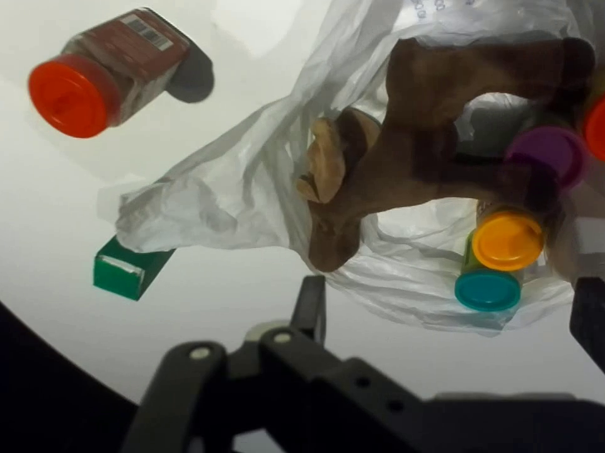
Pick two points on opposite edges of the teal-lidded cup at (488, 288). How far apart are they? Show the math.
Real span ≈ 5.1 cm
Edge pixels: (462, 264), (511, 308)
Apparent span = √((511 − 462)² + (308 − 264)²) = 66 px
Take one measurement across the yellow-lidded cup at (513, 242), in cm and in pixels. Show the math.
Real span ≈ 5.3 cm
Edge pixels: (473, 234), (543, 248)
Apparent span = √((543 − 473)² + (248 − 234)²) = 71 px
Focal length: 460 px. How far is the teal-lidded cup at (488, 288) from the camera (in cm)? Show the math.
Distance = focal length × real span / apparent span = 460 × 5.1 / 66 = 35.5 cm
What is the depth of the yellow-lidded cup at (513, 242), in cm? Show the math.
Distance = focal length × real span / apparent span = 460 × 5.3 / 71 = 34.3 cm
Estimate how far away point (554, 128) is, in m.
0.284
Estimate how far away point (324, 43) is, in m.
0.300
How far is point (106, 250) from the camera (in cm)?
31.7
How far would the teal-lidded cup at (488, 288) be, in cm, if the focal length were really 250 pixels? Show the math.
Distance = focal length × real span / apparent span = 250 × 5.1 / 66 = 19.3 cm
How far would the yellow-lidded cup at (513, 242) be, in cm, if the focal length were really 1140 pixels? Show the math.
Distance = focal length × real span / apparent span = 1140 × 5.3 / 71 = 85.1 cm
